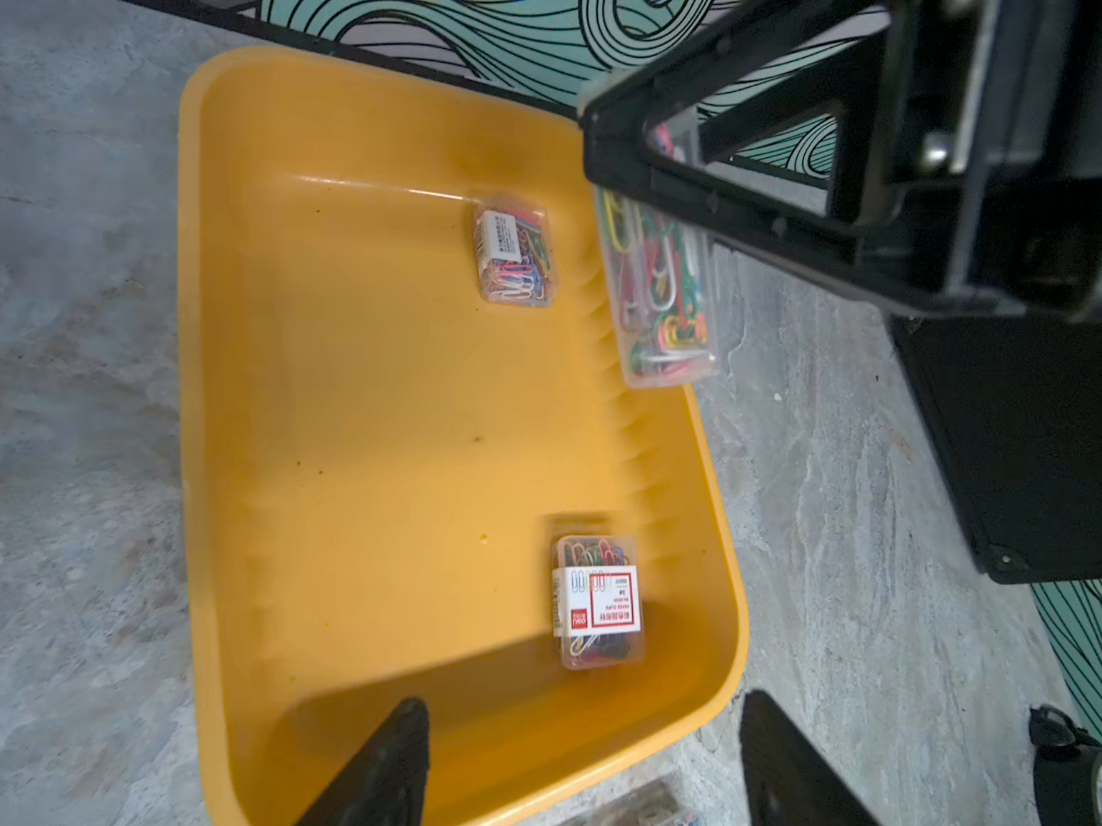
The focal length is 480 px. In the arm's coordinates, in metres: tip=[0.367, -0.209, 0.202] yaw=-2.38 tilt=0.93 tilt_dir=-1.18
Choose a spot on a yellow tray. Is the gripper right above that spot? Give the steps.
Yellow tray: at (414, 430)
Going straight down, the gripper lands at: (431, 667)
Offset right in the picture ≈ -0.023 m
Offset up in the picture ≈ 0.121 m
Picture right, in the arm's axes = (cos(yaw), sin(yaw)) = (cos(-2.38), sin(-2.38)) = (-0.724, -0.690)
Picture up, in the arm's axes = (-sin(yaw), cos(yaw)) = (0.690, -0.724)
Move = offset right * picture right + offset up * picture up = -0.023 * (-0.724, -0.690) + 0.121 * (0.690, -0.724) = (0.100, -0.072) m
Target = tip + move = (0.367, -0.209) + (0.100, -0.072) = (0.467, -0.281) m
Distance to move = sqrt(0.100^2 + (-0.072)^2) = 0.123 m
Lined up (within 0.02 m)? 0.123 >= 0.02, so no
